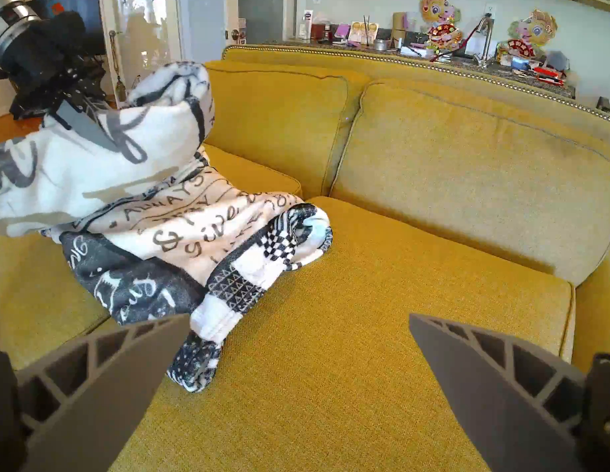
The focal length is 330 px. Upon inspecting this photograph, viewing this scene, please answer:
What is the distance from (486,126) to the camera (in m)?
0.653

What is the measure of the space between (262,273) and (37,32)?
0.384 meters

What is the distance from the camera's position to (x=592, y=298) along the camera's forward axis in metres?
0.568

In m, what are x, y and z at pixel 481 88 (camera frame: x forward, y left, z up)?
(0.800, -0.471, 0.392)

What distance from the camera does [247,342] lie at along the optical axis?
15.65 inches

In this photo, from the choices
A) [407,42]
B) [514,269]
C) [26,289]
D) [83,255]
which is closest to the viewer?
[83,255]

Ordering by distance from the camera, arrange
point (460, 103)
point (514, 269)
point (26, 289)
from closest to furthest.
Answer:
point (26, 289) < point (514, 269) < point (460, 103)

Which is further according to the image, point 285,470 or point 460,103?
point 460,103

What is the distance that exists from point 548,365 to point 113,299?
0.436 meters

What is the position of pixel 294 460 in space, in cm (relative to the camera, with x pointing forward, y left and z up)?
(29.4, 1.0, -21.8)

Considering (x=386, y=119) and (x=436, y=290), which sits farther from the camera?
(x=386, y=119)

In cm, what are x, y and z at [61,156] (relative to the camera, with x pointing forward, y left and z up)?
(34.3, 28.6, 9.3)

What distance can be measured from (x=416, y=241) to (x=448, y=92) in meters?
0.392

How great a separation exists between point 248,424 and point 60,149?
14.78 inches

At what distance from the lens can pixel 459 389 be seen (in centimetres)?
8.3

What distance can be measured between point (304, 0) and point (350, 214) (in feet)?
7.780

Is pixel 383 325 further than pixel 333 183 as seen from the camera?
No

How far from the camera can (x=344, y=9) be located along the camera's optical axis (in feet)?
7.105

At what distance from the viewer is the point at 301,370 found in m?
0.371

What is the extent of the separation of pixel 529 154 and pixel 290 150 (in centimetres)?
56.9

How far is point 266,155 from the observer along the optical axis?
0.908m

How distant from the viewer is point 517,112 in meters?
0.660

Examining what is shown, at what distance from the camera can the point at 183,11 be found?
3.068 meters
